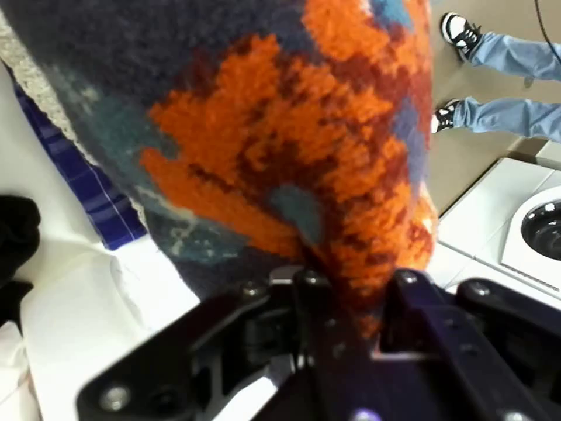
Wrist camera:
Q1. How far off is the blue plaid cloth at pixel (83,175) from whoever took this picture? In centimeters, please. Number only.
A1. 35.2

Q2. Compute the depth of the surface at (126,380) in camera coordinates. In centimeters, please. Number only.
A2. 8.4

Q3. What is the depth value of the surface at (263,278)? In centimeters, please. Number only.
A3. 14.9

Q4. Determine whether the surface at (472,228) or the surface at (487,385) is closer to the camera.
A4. surface at (487,385)

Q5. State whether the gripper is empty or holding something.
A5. Holding something

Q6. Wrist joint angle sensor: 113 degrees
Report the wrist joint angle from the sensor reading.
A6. 113 degrees

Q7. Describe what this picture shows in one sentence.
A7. A black gripper holds up a thick fabric patterned in orange, dark red, grey and teal, with other cloth items on a white surface at the left and a person in jeans and black-and-white shoes standing in the background.

